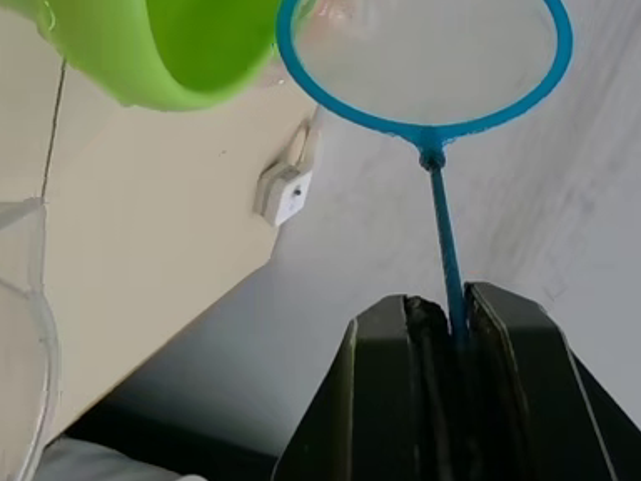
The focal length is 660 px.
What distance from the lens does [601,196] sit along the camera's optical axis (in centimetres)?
59.4

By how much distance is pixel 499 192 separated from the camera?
0.622m

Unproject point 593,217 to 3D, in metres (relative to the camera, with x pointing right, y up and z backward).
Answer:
(0.260, 0.022, -0.603)

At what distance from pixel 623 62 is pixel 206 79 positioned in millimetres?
472

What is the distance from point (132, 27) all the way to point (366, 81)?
0.057 m

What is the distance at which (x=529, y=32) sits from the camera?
172mm

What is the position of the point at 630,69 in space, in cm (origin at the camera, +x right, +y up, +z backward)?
(27.0, 15.0, -54.9)

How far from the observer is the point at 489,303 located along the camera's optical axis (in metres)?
0.080

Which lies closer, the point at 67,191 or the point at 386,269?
the point at 67,191

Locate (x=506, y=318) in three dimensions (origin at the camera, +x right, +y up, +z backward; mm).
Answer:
(22, -9, -75)

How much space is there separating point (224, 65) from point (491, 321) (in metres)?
0.155

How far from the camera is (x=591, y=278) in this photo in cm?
62.5

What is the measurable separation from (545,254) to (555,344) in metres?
0.596

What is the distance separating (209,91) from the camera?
0.647 feet

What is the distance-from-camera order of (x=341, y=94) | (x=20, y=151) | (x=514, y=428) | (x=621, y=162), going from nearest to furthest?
1. (x=514, y=428)
2. (x=341, y=94)
3. (x=20, y=151)
4. (x=621, y=162)

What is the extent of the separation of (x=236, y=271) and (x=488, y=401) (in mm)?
589

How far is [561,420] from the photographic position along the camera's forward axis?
0.061 meters

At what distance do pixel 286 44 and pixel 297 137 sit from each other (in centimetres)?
45.0

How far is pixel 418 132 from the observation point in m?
0.157

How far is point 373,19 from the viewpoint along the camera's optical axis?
177 millimetres

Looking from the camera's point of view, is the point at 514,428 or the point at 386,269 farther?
the point at 386,269

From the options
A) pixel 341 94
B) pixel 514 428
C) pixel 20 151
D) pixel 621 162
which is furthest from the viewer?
pixel 621 162

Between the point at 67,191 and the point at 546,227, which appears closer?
the point at 67,191
